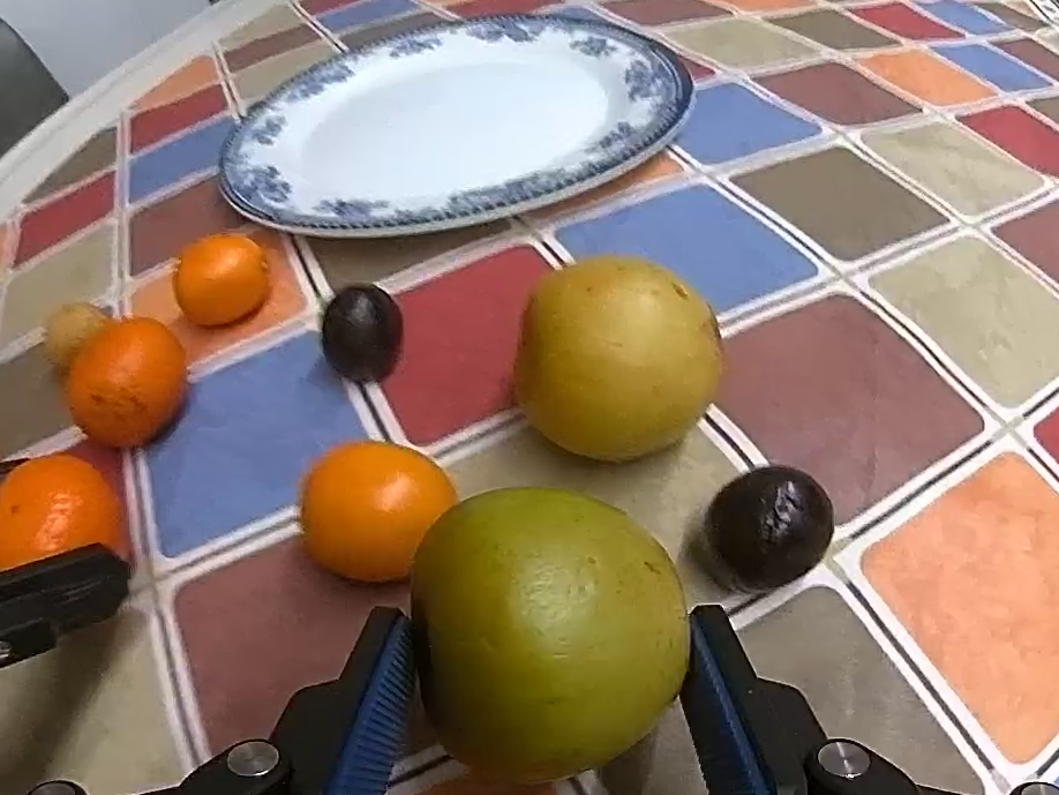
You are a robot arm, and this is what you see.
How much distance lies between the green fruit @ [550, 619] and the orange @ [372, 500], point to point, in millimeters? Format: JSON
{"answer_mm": 66}
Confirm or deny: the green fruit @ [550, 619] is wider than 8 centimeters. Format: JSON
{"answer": false}
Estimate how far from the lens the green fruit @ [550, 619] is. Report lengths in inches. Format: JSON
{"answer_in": 3.8}
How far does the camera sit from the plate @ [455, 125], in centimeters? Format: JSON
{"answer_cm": 30.0}
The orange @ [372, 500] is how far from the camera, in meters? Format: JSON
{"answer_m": 0.149}
